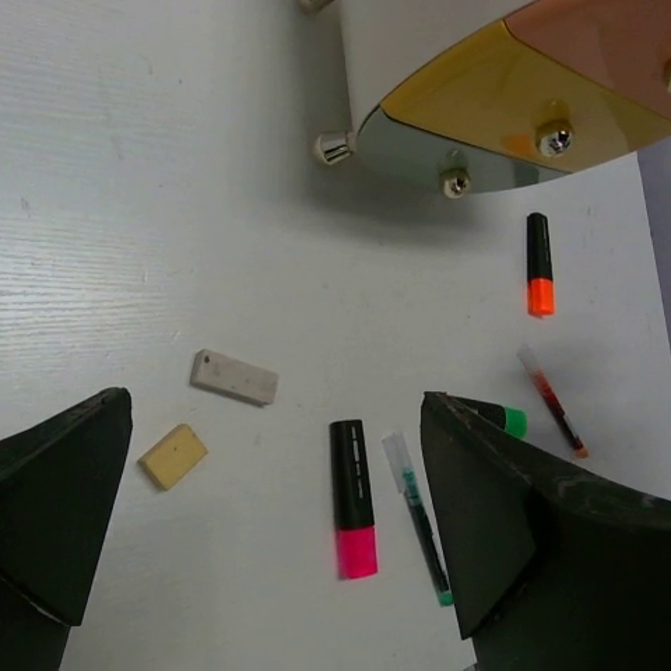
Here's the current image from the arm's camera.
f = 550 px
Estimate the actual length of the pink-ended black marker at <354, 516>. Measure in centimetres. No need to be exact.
10 centimetres or so.
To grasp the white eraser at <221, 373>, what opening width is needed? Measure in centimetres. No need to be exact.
Somewhere near 2 centimetres.
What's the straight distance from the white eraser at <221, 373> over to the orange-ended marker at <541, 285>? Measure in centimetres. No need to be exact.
The distance is about 36 centimetres.
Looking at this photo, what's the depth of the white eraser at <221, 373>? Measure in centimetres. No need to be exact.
It's 33 centimetres away.
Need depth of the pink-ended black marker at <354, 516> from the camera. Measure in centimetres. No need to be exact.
37 centimetres, roughly.
